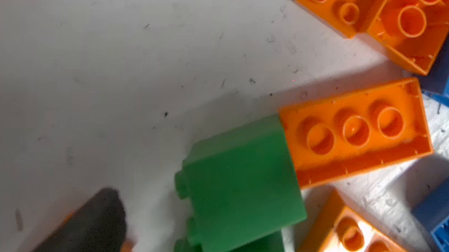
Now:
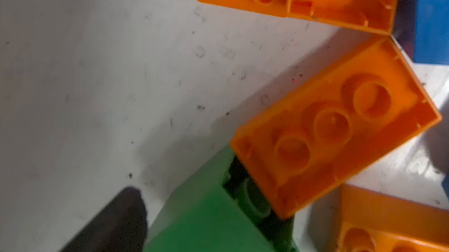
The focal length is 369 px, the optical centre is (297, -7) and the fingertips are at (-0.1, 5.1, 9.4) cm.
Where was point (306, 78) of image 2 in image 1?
[342, 90]
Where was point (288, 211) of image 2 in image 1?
[301, 185]
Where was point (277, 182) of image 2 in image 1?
[297, 161]
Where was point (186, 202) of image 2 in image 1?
[236, 140]
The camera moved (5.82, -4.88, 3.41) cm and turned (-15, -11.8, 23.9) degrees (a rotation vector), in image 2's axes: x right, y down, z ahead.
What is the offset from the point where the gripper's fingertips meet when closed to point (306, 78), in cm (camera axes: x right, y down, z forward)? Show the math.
In image 1: (342, 90)
Lens distortion: small
With the camera's turn undone = (342, 90) rotated by (15, 11.8, -23.9) degrees = (435, -47)
Disparity in x = 435 - 306 = 129 px
Pixels from centre = 435 - 297 = 138 px
Depth = (focal length * move right - pixels from centre * move ahead) / disparity = (369 * 5.82 - 138 * 3.41) / 129 = (2147.58 - 470.58) / 129 = 1677 / 129 = 13.0 cm
Right of the camera ≈ 0.3 cm
Down from the camera ≈ 2.8 cm
From the fingertips = (right, down, depth) - fingertips = (0.3, 2.8, 13.0) - (-0.1, 5.1, 9.4) = (0.4, -2.3, 3.6) cm
Between the fingers? no
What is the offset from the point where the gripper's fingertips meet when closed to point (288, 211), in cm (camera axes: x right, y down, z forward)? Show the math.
In image 1: (301, 185)
Lens distortion: small
With the camera's turn undone = (301, 185) rotated by (15, 11.8, -23.9) degrees = (428, 50)
Disparity in y = 50 - 211 = -161 px
Pixels from centre = 50 - (-7) = 57 px
Depth = (focal length * move down - pixels from centre * move ahead) / disparity = (369 * (-4.88) - 57 * 3.41) / (-161) = (-1800.72 - 194.37) / (-161) = -1995.09 / (-161) = 12.4 cm
Right of the camera ≈ -0.3 cm
Down from the camera ≈ 6.9 cm
From the fingertips = (right, down, depth) - fingertips = (-0.3, 6.9, 12.4) - (-0.1, 5.1, 9.4) = (-0.2, 1.8, 3.0) cm
Between the fingers? no
